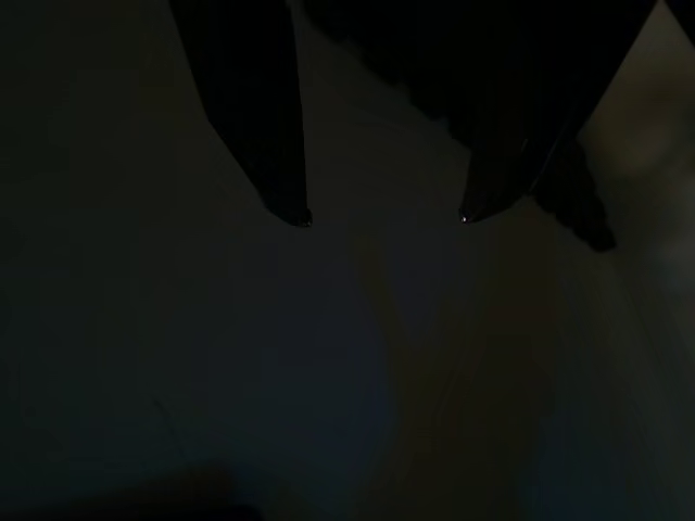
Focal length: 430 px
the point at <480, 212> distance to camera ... 0.101 metres.
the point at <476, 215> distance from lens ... 0.103 metres.
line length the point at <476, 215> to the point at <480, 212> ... 0.002 metres.
